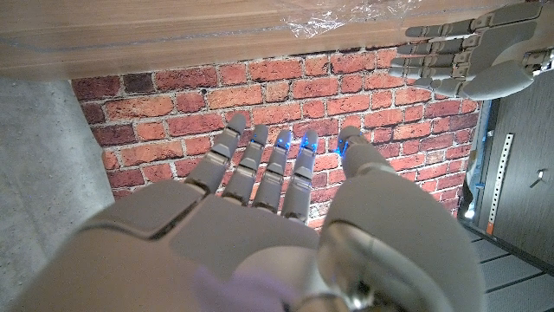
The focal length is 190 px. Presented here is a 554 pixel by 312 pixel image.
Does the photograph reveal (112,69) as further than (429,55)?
Yes

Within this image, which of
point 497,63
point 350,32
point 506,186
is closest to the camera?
point 497,63

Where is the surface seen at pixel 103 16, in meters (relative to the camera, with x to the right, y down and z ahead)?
(-0.252, -0.191, 0.274)

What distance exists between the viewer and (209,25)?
1.154ft

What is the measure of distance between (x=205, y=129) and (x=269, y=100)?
0.801 feet

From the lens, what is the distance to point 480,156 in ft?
5.867

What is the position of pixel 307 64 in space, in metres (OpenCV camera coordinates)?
(0.097, -0.324, 0.689)

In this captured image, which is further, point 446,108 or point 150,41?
point 446,108

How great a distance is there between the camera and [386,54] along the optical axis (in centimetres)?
73.7

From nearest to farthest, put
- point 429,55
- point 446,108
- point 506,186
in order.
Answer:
point 429,55, point 446,108, point 506,186

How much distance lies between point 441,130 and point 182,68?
1089 mm

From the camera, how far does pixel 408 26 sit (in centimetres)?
54.3

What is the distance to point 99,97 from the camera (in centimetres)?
59.6

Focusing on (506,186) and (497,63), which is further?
(506,186)

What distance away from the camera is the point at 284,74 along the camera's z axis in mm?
681

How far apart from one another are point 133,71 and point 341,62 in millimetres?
690

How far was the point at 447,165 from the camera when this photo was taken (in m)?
0.936

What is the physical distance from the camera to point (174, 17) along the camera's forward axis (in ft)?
1.002

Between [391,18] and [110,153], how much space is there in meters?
0.890

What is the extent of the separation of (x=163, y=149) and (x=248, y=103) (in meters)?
0.326

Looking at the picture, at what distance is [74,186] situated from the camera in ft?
2.069

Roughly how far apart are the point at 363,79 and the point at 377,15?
34.3 cm

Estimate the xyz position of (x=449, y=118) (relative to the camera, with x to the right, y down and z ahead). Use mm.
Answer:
(759, -184, 865)
